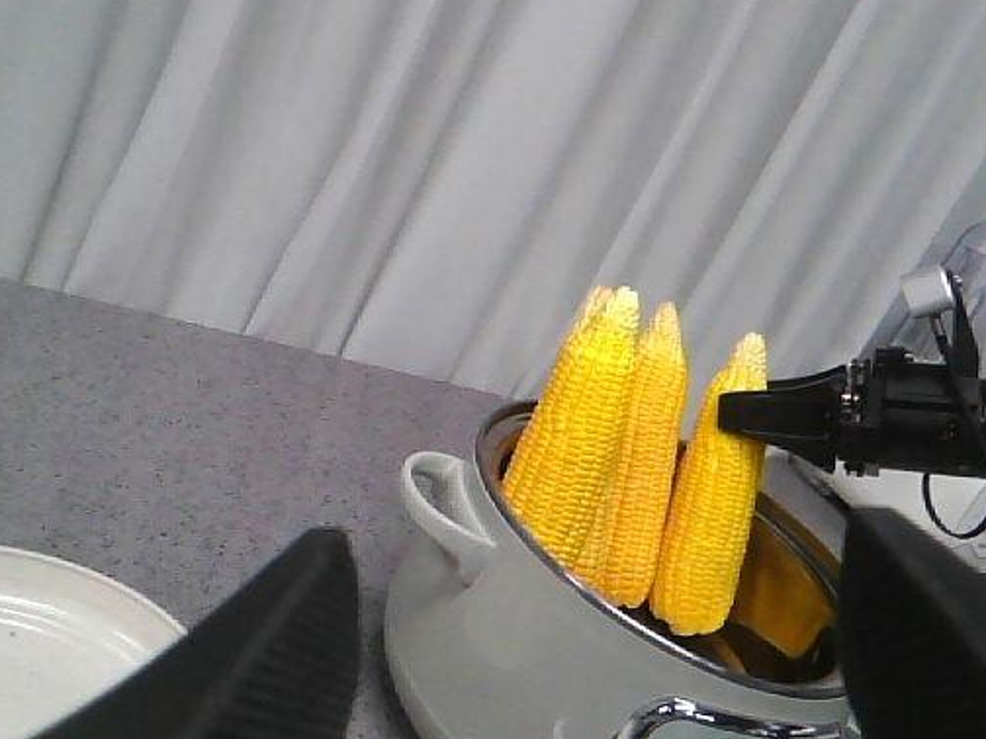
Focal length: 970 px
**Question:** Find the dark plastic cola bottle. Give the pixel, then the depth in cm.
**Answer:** Can't see any dark plastic cola bottle.

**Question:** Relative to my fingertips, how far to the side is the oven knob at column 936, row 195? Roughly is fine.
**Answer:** Not in frame.

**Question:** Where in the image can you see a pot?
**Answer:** column 523, row 695

